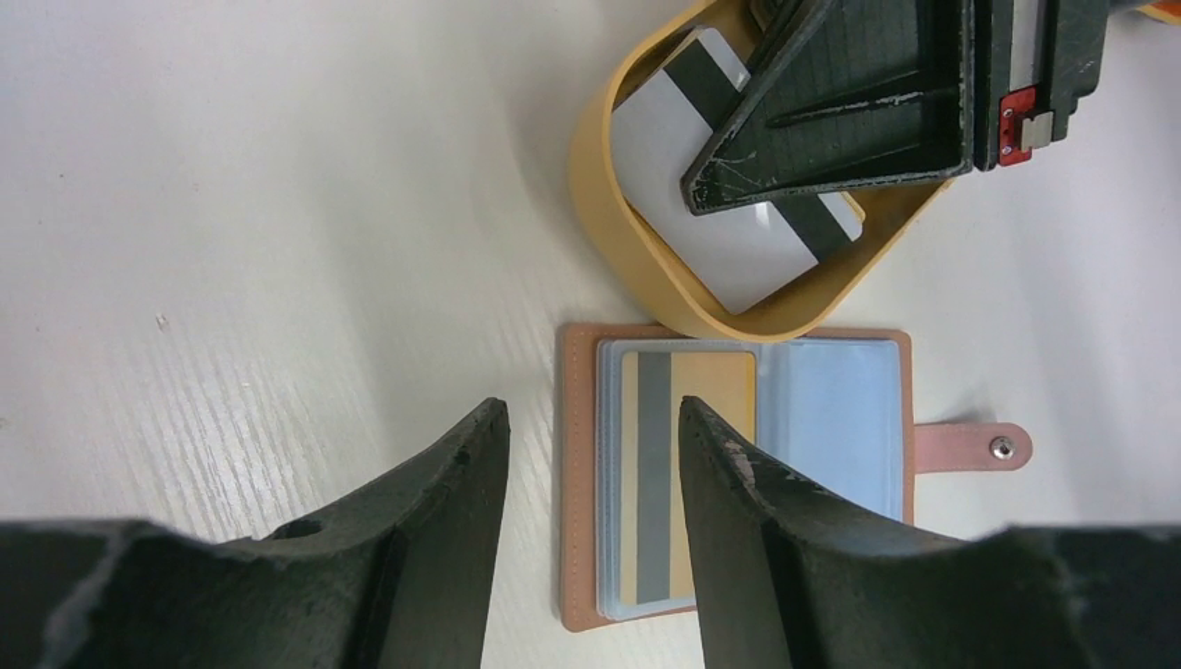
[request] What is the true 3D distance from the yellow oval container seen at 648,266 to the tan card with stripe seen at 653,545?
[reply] 99 mm
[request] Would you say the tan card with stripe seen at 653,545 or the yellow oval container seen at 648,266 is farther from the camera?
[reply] The tan card with stripe
